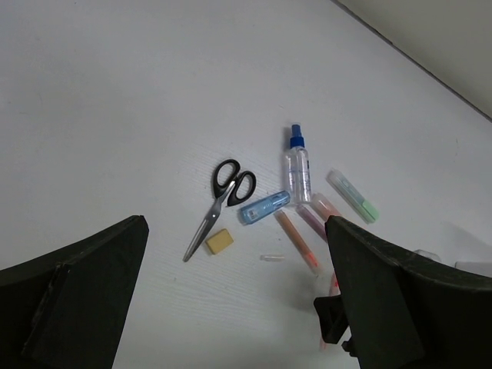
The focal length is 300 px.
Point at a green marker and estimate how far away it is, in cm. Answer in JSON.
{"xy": [353, 196], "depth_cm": 50.9}
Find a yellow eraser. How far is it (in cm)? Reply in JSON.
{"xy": [220, 241], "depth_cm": 40.5}
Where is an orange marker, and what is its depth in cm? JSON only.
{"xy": [296, 240], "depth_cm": 45.8}
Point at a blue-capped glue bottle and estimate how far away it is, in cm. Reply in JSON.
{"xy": [298, 161], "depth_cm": 46.1}
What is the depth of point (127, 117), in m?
0.389
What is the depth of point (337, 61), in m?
0.555
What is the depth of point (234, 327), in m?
0.406
